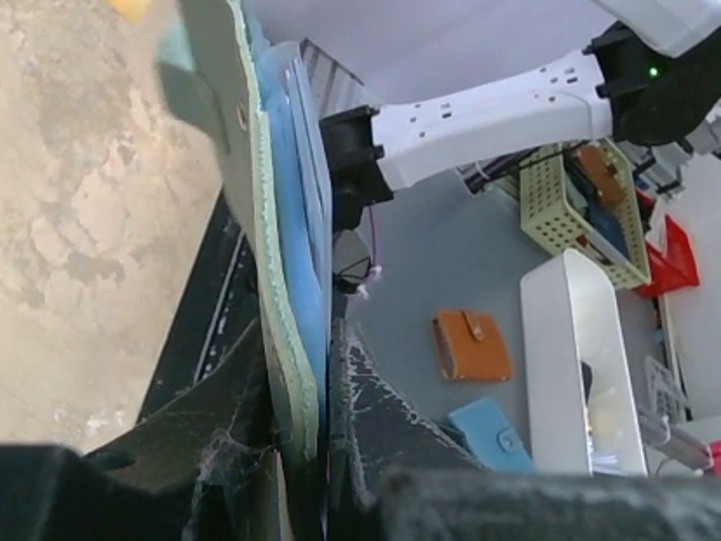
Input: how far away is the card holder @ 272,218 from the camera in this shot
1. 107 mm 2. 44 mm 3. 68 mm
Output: 1. 107 mm
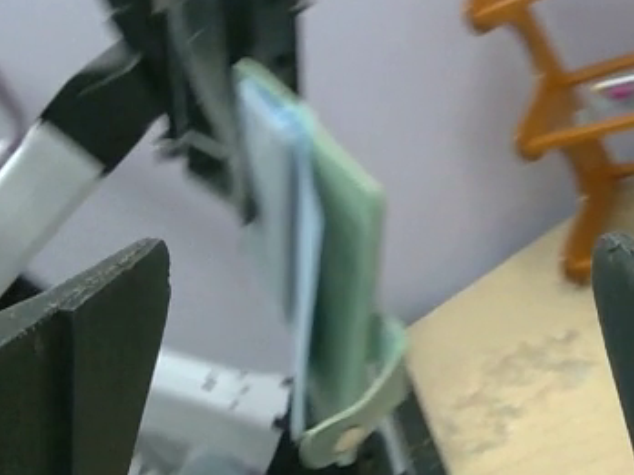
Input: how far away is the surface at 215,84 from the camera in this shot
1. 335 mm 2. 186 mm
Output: 1. 335 mm
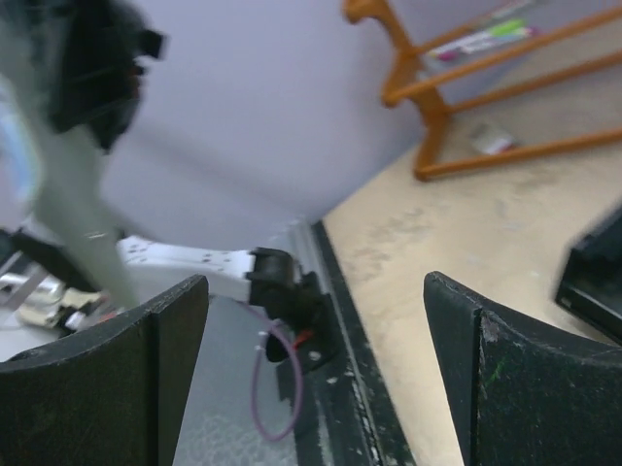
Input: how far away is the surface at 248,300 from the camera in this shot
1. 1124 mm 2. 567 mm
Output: 2. 567 mm
